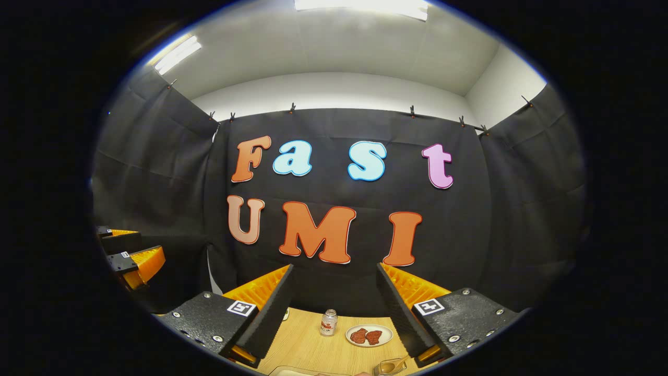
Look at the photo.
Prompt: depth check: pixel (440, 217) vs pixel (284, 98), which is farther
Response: That's pixel (284, 98).

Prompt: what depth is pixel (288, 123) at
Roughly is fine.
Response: Roughly 0.92 meters.

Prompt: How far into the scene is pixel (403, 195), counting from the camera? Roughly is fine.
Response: 0.74 meters, roughly.

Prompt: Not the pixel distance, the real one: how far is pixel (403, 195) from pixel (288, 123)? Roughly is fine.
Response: Just about 0.79 meters.

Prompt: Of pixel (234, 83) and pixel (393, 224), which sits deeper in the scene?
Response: Pixel (234, 83), by depth.

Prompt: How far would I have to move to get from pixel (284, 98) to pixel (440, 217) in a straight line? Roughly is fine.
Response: Looks like 1.67 meters.

